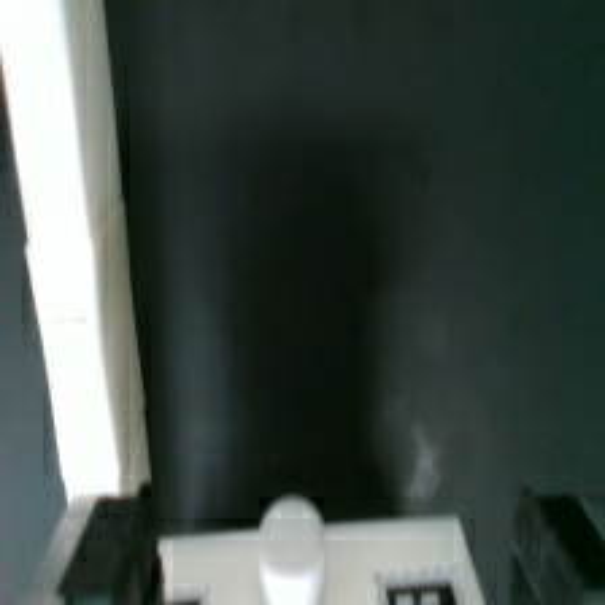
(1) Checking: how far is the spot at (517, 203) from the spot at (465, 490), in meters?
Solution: 0.079
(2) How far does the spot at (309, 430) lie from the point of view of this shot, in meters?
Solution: 0.194
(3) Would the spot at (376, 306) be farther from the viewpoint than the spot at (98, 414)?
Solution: Yes.
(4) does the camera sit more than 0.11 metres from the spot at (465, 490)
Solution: Yes.
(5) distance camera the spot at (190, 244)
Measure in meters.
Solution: 0.174
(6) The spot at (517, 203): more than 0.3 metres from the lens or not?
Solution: No.
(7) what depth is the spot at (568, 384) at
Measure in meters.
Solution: 0.194
